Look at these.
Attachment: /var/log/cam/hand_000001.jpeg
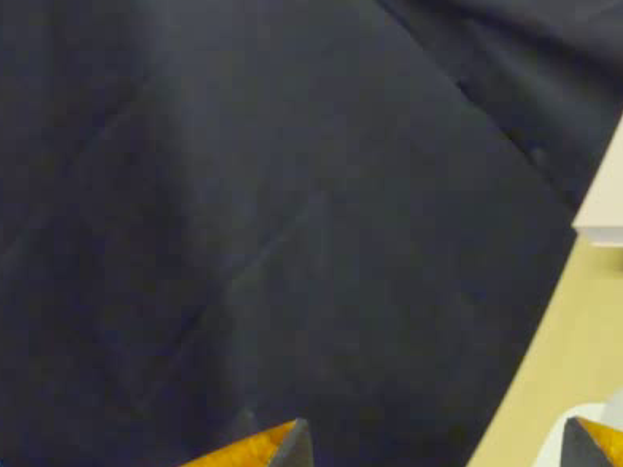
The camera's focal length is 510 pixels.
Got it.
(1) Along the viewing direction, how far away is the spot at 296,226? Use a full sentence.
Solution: The spot at 296,226 appears at a camera distance of 83.5cm.
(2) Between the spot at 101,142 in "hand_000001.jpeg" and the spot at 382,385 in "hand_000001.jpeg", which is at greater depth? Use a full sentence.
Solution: Depth comparison of the spot at 101,142 in "hand_000001.jpeg" and the spot at 382,385 in "hand_000001.jpeg": the farther is the spot at 382,385 in "hand_000001.jpeg".
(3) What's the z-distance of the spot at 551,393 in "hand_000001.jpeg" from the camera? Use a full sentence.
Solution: The camera sees the spot at 551,393 in "hand_000001.jpeg" at a depth of 47.9cm.
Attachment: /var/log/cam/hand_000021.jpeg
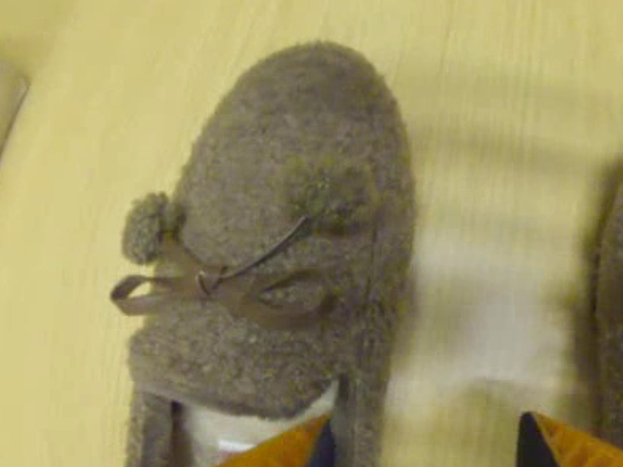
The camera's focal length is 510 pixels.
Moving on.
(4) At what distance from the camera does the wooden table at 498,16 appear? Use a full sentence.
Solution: The wooden table at 498,16 lies at roughly 22.0cm from the camera.
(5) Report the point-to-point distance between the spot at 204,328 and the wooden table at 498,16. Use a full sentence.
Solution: A string stretched from the spot at 204,328 to the wooden table at 498,16 would measure 21.0cm.
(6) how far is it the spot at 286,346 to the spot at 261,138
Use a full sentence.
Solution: Taking depth into account, the spot at 286,346 and the spot at 261,138 are 7.6cm apart.
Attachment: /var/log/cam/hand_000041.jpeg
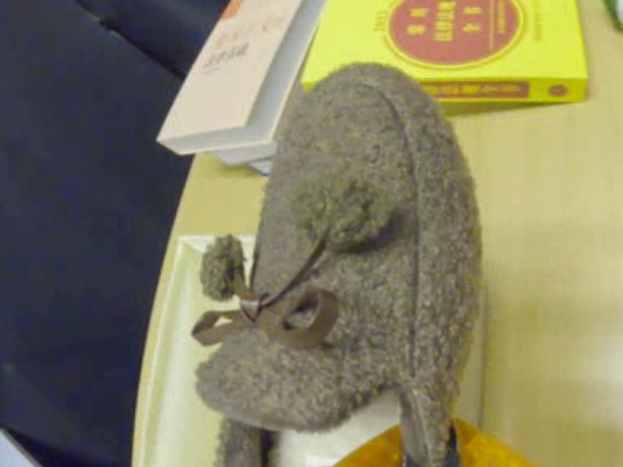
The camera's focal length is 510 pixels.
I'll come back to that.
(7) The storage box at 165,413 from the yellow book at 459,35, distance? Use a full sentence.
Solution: The distance separating the storage box at 165,413 and the yellow book at 459,35 is roughly 46.0cm.
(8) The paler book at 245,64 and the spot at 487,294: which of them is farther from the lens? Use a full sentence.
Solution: Of the paler book at 245,64 and the spot at 487,294, the one with the larger depth is the paler book at 245,64.
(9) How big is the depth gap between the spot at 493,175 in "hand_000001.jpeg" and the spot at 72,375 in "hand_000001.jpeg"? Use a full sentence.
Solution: The depth gap between the spot at 72,375 in "hand_000001.jpeg" and the farther spot at 493,175 in "hand_000001.jpeg" is 22.0cm.
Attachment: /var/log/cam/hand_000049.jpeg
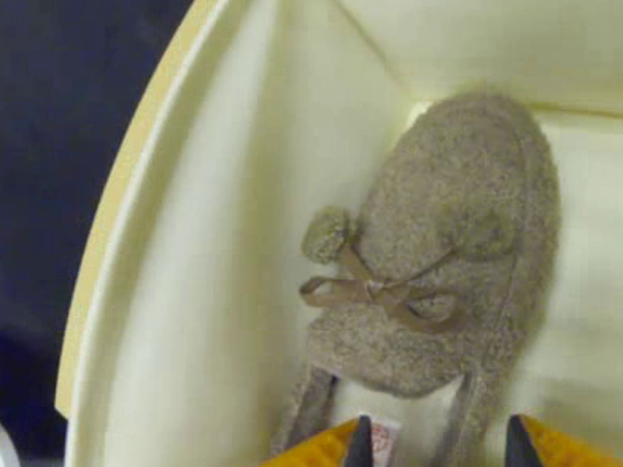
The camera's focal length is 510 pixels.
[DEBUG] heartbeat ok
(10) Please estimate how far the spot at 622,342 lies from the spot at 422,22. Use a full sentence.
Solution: The segment joining the spot at 622,342 and the spot at 422,22 has a length of 17.5cm.
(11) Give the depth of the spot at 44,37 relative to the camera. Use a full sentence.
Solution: From the lens, the spot at 44,37 is about 64.3cm away.
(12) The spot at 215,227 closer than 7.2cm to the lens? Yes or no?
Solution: No
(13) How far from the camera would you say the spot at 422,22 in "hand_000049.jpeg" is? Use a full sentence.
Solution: As far as I can tell, the spot at 422,22 in "hand_000049.jpeg" is 17.8cm from the camera.
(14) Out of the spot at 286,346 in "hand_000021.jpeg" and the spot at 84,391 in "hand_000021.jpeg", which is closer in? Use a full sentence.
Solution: Comparing the spot at 286,346 in "hand_000021.jpeg" and the spot at 84,391 in "hand_000021.jpeg", the smaller distance from the camera belongs to the spot at 286,346 in "hand_000021.jpeg".
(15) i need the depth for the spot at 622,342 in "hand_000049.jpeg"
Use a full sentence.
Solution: The range from the camera to the spot at 622,342 in "hand_000049.jpeg" is 18.7cm.
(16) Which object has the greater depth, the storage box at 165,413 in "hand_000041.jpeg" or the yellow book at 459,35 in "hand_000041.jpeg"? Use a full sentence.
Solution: Comparing the yellow book at 459,35 in "hand_000041.jpeg" and the storage box at 165,413 in "hand_000041.jpeg", the more distant object is the yellow book.
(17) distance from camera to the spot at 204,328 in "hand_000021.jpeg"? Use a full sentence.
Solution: The depth of the spot at 204,328 in "hand_000021.jpeg" is 14.2cm.
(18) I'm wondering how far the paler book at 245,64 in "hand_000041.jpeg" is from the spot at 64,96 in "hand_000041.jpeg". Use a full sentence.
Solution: Measured point to point, the spot at 64,96 in "hand_000041.jpeg" and the paler book at 245,64 in "hand_000041.jpeg" are 55.8cm apart.
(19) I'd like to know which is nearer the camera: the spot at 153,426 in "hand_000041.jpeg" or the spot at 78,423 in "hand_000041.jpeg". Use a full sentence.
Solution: From the camera's viewpoint, the closer of the spot at 153,426 in "hand_000041.jpeg" and the spot at 78,423 in "hand_000041.jpeg" is the spot at 153,426 in "hand_000041.jpeg".
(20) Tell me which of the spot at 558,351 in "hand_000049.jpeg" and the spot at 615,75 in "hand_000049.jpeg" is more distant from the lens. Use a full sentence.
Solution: Comparing the spot at 615,75 in "hand_000049.jpeg" and the spot at 558,351 in "hand_000049.jpeg", the more distant object is the spot at 558,351 in "hand_000049.jpeg".
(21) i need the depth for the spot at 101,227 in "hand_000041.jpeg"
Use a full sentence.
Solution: The camera sees the spot at 101,227 in "hand_000041.jpeg" at a depth of 101.0cm.
